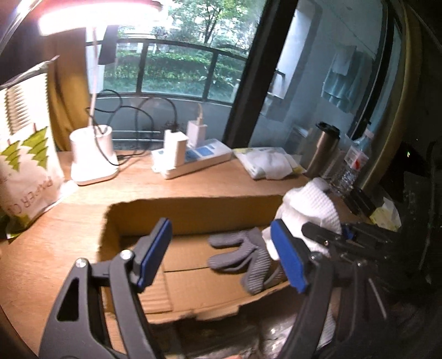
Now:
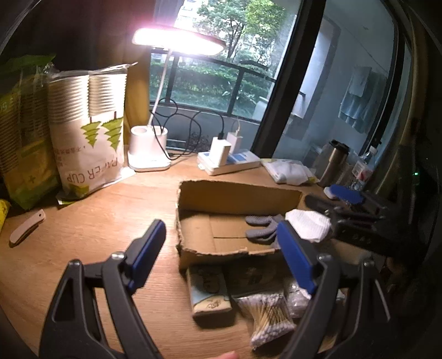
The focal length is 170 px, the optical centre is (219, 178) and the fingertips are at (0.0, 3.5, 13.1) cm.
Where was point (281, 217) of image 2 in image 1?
[257, 232]
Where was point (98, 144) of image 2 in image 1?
[23, 166]
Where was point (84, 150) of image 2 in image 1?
[11, 178]
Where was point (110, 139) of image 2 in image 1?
[35, 157]
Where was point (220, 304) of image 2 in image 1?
out of view
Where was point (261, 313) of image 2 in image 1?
out of view
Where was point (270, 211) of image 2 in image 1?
[244, 224]
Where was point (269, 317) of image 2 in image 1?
out of view
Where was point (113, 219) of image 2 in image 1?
[54, 253]
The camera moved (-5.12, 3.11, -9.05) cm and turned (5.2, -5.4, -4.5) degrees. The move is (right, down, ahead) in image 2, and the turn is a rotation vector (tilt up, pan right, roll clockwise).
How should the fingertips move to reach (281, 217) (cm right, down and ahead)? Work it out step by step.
Same point in image 1: (257, 232)
Lens distortion: small
Corrected for the turn = (257, 232) rotated by (-5.2, 5.4, 4.5) degrees = (271, 255)
Disparity in y = 255 − 217 = 38 px
Pixels from centre = 255 − 178 = 77 px
Depth = (focal length × move down − pixels from centre × move ahead) ÷ disparity = (170 × 3.11 − 77 × (-9.05)) ÷ 38 = (528.7 − (-696.85)) ÷ 38 = 1225.55 ÷ 38 = 32.3 cm
Right of the camera ≈ 12.7 cm
Down from the camera ≈ 8.1 cm
From the fingertips = (right, down, depth) − fingertips = (12.7, 8.1, 32.3) − (0.0, 3.5, 13.1) = (12.7, 4.6, 19.2) cm
Between the fingers? no
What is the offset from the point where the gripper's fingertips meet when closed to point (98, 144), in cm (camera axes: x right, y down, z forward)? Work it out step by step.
Same point in image 1: (23, 166)
Lens distortion: too large to triangulate
Estimated depth ≈ 22.2 cm
Right of the camera ≈ -19.7 cm
Down from the camera ≈ -5.6 cm
From the fingertips = (right, down, depth) − fingertips = (-19.7, -5.6, 22.2) − (0.0, 3.5, 13.1) = (-19.7, -9.1, 9.1) cm
Between the fingers? no
